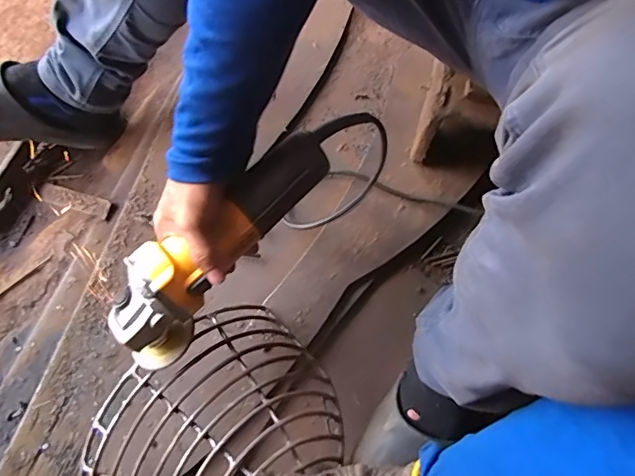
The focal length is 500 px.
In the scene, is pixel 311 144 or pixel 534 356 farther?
pixel 311 144

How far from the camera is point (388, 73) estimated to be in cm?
74.9

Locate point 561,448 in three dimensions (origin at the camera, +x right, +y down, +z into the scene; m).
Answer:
(0.141, 0.122, 0.302)

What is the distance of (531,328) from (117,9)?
51.1cm

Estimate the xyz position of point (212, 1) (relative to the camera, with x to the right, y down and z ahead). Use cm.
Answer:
(-7.7, -17.3, 35.7)

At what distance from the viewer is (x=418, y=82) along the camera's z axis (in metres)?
0.73

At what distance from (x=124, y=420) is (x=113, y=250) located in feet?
0.74

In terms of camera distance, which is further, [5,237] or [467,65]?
[5,237]

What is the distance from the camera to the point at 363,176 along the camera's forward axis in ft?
2.21

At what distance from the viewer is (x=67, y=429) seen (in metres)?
0.55

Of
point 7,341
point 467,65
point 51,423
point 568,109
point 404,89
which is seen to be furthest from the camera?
point 404,89

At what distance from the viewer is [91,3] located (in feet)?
1.78

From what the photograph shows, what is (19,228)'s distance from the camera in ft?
2.21

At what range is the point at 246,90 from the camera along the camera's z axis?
0.42 meters

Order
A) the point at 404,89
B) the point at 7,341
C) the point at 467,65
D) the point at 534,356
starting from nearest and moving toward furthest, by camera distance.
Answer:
the point at 534,356
the point at 467,65
the point at 7,341
the point at 404,89

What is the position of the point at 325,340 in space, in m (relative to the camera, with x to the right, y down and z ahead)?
(0.008, 0.123, 0.612)

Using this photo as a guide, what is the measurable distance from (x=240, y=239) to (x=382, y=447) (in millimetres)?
250

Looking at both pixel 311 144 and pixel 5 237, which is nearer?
pixel 311 144

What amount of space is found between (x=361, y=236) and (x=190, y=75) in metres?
0.33

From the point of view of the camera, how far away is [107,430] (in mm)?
487

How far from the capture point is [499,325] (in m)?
0.28

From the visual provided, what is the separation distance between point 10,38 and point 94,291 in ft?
1.63

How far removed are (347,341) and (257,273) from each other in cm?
13.9
